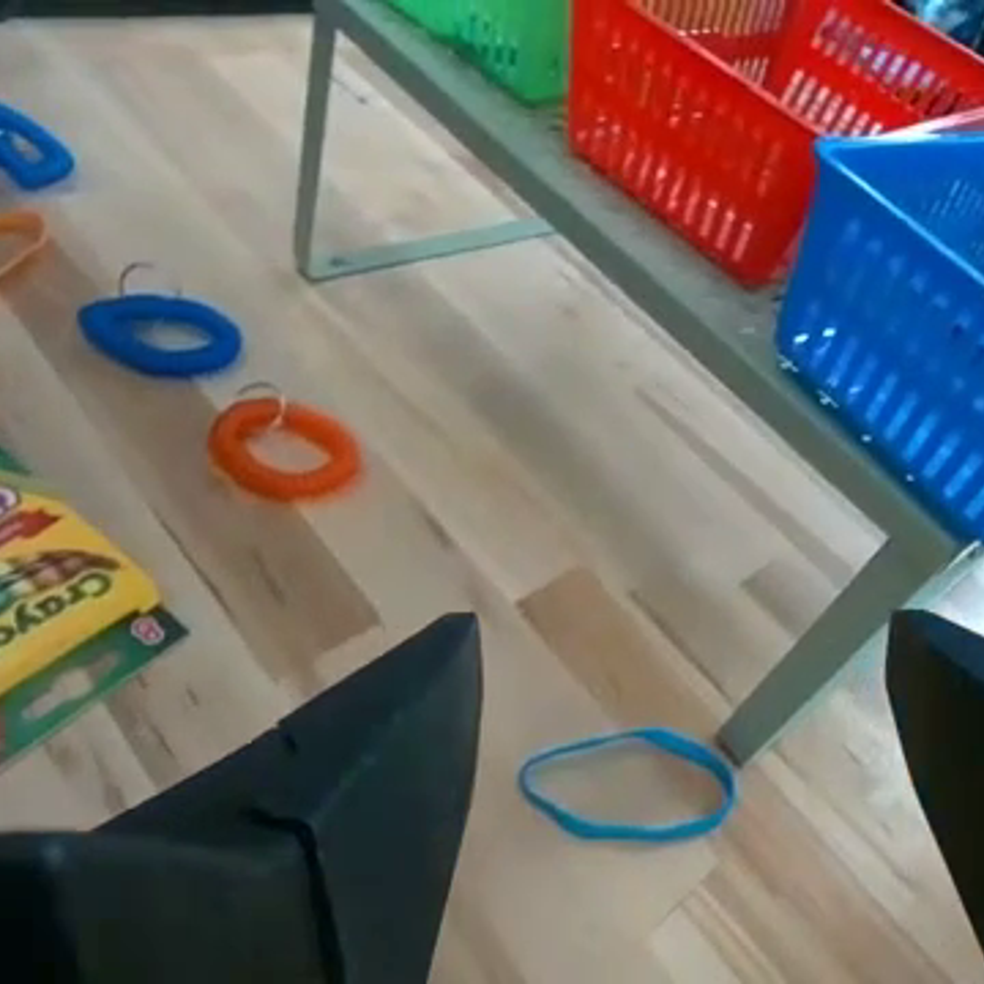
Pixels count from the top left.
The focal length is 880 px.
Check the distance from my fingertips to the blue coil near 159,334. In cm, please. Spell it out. thirty-five centimetres
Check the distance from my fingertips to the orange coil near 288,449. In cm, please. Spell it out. twenty-nine centimetres
